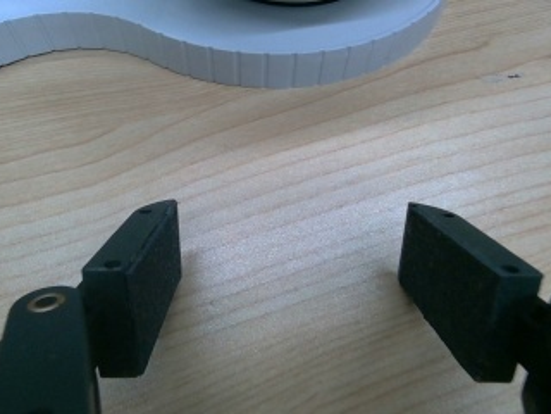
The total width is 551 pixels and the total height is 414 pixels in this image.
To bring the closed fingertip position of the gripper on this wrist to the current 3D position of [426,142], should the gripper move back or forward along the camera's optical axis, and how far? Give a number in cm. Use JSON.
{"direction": "forward", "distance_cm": 2.0}

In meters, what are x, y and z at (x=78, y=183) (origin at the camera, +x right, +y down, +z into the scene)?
(-0.064, -0.008, 0.118)

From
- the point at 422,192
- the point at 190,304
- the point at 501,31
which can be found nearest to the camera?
the point at 190,304

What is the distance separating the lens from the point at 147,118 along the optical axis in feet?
0.435

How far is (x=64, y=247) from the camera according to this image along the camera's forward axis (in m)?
0.107

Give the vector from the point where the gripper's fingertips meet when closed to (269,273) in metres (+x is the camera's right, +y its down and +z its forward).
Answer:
(-0.005, 0.011, -0.007)

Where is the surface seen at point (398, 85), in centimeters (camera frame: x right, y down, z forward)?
(4.8, -4.7, 14.8)

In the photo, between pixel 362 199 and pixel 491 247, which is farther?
pixel 362 199

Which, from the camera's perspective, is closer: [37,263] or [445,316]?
[445,316]

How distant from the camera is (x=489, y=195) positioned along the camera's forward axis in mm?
125

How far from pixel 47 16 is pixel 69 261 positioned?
9.8cm

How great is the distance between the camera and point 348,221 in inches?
4.61

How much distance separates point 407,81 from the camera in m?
0.149

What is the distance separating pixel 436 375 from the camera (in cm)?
9.7

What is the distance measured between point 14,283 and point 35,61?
9.4 centimetres

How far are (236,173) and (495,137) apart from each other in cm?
9.3

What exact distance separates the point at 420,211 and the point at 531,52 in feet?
0.404

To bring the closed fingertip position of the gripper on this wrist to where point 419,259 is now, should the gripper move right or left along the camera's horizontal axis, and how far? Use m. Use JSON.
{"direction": "right", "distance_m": 0.029}

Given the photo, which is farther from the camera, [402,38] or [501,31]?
[501,31]

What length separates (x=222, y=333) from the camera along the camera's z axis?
9.8 cm

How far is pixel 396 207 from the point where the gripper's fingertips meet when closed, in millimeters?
36

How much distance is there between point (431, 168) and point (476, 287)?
68mm

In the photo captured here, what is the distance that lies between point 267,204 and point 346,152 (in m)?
0.034

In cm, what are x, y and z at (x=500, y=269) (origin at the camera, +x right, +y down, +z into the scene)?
(3.8, 1.1, 6.5)

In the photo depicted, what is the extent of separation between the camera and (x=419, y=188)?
0.125 m

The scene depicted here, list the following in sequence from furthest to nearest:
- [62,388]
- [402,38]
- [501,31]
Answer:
[501,31]
[402,38]
[62,388]

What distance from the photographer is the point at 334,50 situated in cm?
13.6
